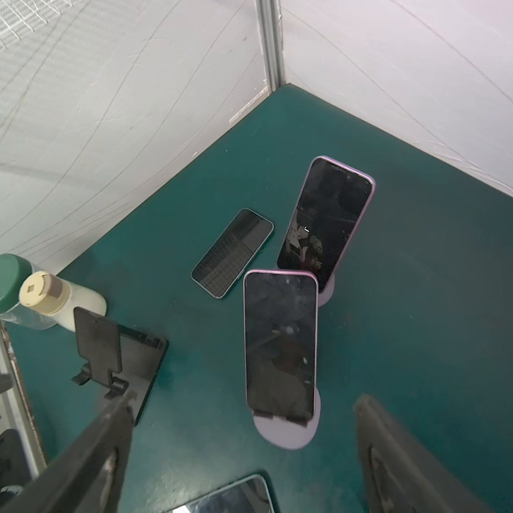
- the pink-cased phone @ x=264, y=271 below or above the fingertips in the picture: above
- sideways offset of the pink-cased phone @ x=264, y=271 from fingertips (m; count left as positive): -0.022
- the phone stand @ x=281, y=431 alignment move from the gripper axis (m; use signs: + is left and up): (-0.048, -0.259)
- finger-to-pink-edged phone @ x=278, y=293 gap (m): 0.183
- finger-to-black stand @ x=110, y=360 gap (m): 0.303
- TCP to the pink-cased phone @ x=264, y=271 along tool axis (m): 0.174
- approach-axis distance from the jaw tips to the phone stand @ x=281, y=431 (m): 0.156
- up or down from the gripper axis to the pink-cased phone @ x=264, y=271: down
